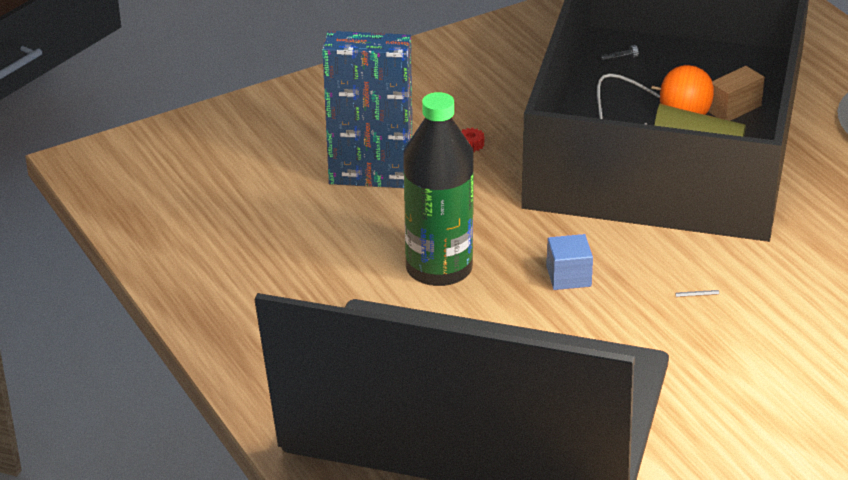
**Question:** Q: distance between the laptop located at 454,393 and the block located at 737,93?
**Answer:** ~0.68 m

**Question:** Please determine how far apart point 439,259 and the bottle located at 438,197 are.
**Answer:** ~0.08 m

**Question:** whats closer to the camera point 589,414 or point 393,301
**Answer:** point 589,414

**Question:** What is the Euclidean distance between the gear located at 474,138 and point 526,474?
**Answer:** ~0.55 m

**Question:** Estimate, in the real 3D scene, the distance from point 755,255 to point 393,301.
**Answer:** ~0.37 m

